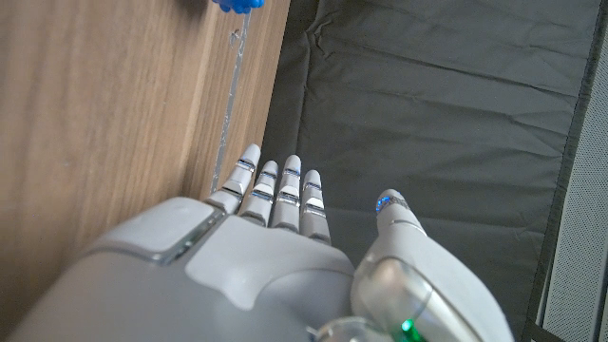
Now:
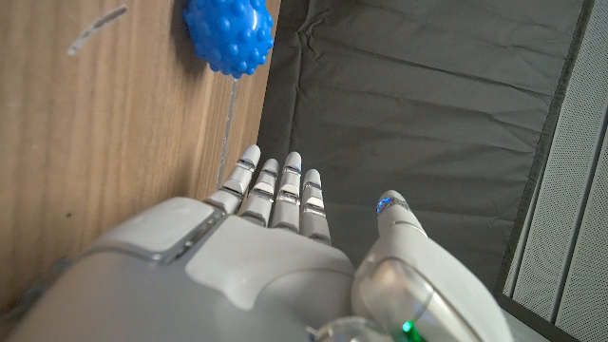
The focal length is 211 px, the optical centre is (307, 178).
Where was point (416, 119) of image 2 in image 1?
[431, 120]
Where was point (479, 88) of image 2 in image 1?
[496, 89]
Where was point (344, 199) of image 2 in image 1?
[354, 204]
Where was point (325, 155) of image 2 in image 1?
[333, 157]
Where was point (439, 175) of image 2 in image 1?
[457, 180]
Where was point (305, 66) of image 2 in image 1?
[314, 66]
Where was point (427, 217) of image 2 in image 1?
[445, 226]
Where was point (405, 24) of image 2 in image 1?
[416, 24]
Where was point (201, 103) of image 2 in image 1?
[198, 58]
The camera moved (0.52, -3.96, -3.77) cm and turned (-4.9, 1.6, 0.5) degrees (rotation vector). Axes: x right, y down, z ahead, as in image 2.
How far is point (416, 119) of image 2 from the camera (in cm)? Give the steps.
Same point in image 1: (431, 120)
Lens distortion: small
Without the rotation = (431, 120) rotated by (4.9, -1.6, -0.5) degrees = (426, 100)
Shift in y = 100 − 119 = -19 px
Pixels from centre = 100 − 178 = -78 px
Depth = (focal length × move down − pixels from centre × move ahead) / shift = (211 × (-3.96) − (-78) × (-3.77)) / (-19) = (-835.56 − 294.06) / (-19) = -1129.62 / (-19) = 59.5 cm
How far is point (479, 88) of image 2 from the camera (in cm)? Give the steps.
Same point in image 1: (496, 89)
Lens distortion: small, but non-square pixels can throw off triangulation
Depth by eye ≈ 59.8 cm
